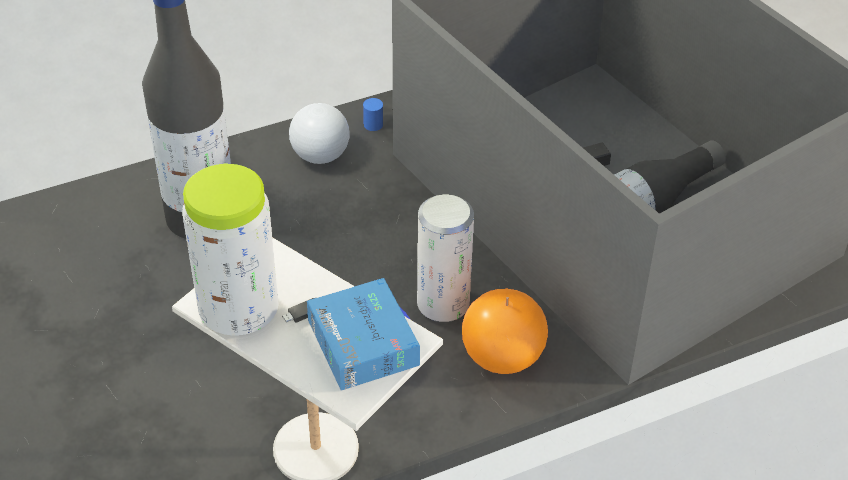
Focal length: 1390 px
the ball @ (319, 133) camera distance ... 1.51 meters.
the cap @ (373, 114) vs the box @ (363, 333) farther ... The cap.
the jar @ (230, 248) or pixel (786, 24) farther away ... Pixel (786, 24).
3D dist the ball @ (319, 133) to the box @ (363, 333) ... 0.44 meters.
